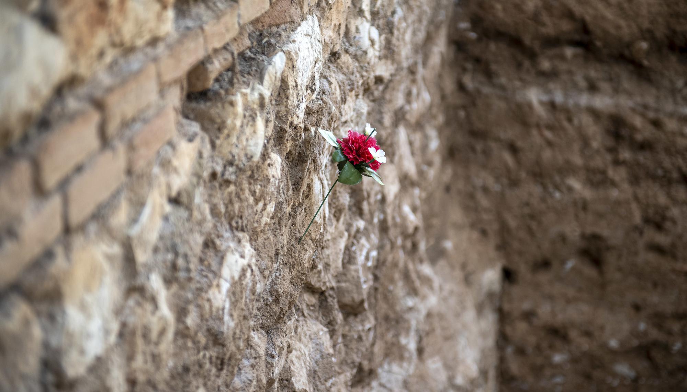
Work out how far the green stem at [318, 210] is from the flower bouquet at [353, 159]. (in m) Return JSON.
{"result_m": 0.102}
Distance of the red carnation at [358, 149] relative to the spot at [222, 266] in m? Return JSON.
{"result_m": 0.349}
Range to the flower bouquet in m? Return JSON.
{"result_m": 1.407}
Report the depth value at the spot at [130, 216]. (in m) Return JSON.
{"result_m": 1.005}
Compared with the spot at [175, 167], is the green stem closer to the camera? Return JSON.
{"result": false}
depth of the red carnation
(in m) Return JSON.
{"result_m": 1.403}
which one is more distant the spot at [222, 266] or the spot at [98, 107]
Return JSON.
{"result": "spot at [222, 266]"}
